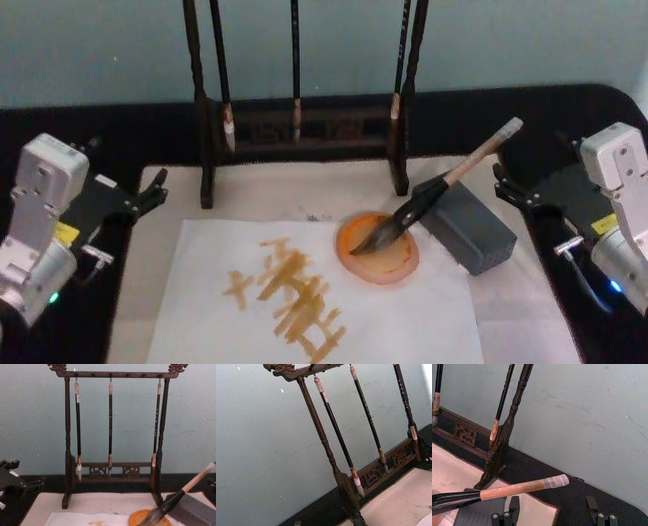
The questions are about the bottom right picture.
**Question:** Give me the range from the camera to the handle @ column 523, row 489.
A) 99 mm
B) 172 mm
C) 57 mm
**Answer:** B) 172 mm

**Question:** Say the depth of point column 436, row 495.
A) 36 mm
B) 104 mm
C) 61 mm
D) 178 mm
**Answer:** D) 178 mm

**Question:** checking depth order, point column 532, row 387 or point column 555, row 522 nearer the camera?
A) point column 555, row 522
B) point column 532, row 387
**Answer:** A) point column 555, row 522

**Question:** How far from the camera would you say point column 628, row 491 is?
A) 440 mm
B) 128 mm
C) 237 mm
D) 69 mm
**Answer:** A) 440 mm

**Question:** Please tell me the depth of point column 575, row 488 as seen from the camera.
A) 420 mm
B) 830 mm
C) 1643 mm
**Answer:** A) 420 mm

**Question:** Find the distance between point column 436, row 495 and the handle @ column 523, row 489.
A) 94 mm
B) 62 mm
**Answer:** A) 94 mm

**Question:** For this image, determine the depth of point column 489, row 365.
A) 220 mm
B) 443 mm
C) 1800 mm
D) 893 mm
**Answer:** B) 443 mm

